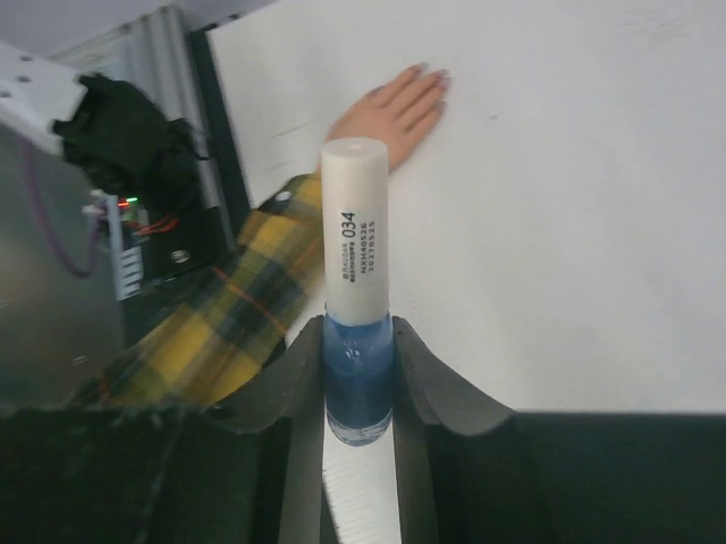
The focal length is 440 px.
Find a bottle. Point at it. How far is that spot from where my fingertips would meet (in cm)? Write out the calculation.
Where the fingertips would meet: at (360, 329), depth: about 14.9 cm
Bottle: at (359, 350), depth: about 11.5 cm
Forward = object depth - fingertip depth = 11.5 - 14.9 = -3.4 cm
Right of the fingertips: about 0.0 cm
Down from the fingertips: about 0.1 cm
Total distance = sqrt(forward^2 + right^2 + down^2) = sqrt((-3.4)^2 + 0.0^2 + 0.1^2) = 3.4 cm
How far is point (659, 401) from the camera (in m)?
0.345
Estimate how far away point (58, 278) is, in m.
0.489
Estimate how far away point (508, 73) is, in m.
0.473
